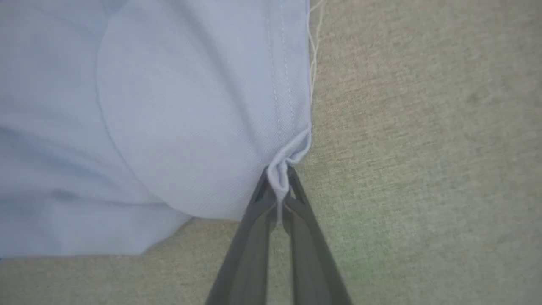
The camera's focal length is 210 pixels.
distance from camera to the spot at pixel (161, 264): 0.13 metres
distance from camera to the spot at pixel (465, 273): 0.11 metres
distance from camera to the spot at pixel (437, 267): 0.11 metres
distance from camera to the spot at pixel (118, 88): 0.11 metres
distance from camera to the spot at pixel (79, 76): 0.11 metres
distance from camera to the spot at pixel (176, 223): 0.12 metres
